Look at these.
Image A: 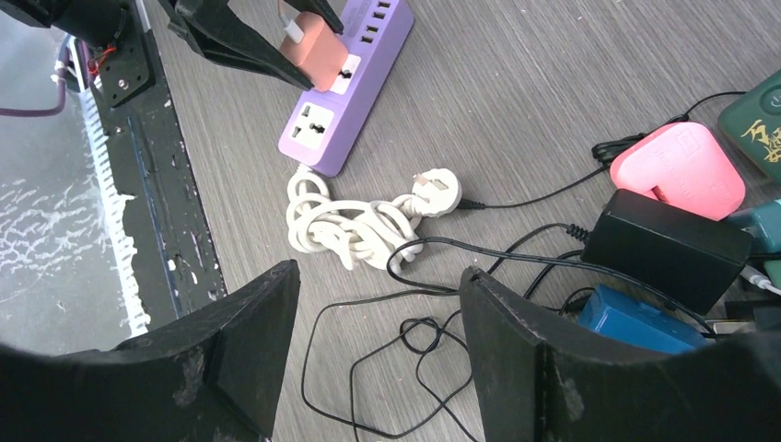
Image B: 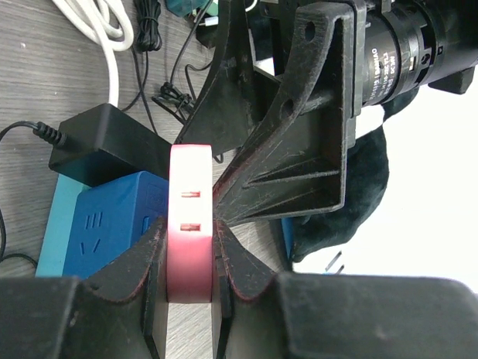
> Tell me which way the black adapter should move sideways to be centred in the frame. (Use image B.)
right
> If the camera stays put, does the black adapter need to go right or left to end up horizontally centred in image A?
left
